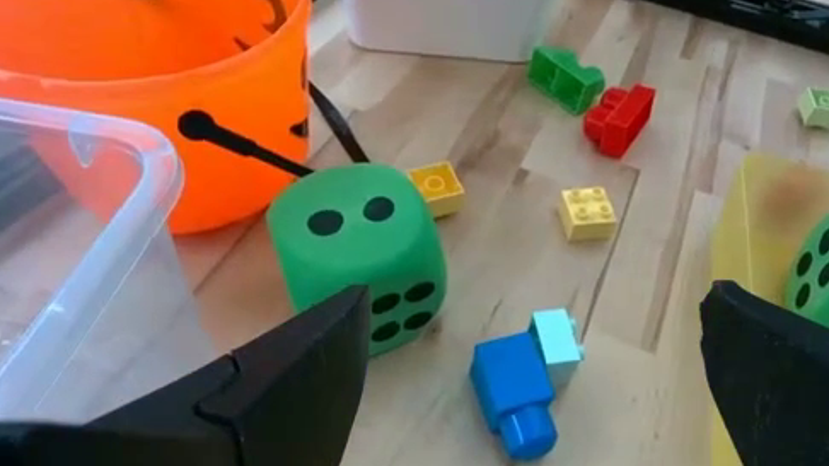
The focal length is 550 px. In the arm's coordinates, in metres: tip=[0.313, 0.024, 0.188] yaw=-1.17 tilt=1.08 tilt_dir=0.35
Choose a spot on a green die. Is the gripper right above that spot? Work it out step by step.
Green die: pixel (359, 258)
Spot straight below the gripper: below the image
Gap right in the image ≈ -0.058 m
Gap up in the image ≈ 0.099 m
Image right, in the arm's axes = (cos(yaw), sin(yaw)) = (cos(-1.17), sin(-1.17)) = (0.390, -0.921)
Image up, in the arm's axes = (-sin(yaw), cos(yaw)) = (0.921, 0.390)
Move = gap right · image right + gap up · image up = -0.058 · (0.390, -0.921) + 0.099 · (0.921, 0.390) = (0.069, 0.092) m
Target = tip + move = (0.313, 0.024) + (0.069, 0.092) = (0.382, 0.116) m
Length of the move = √(0.069² + 0.092²) = 0.115 m
Lined up (within 0.02 m)? 0.115 ≥ 0.02, so no
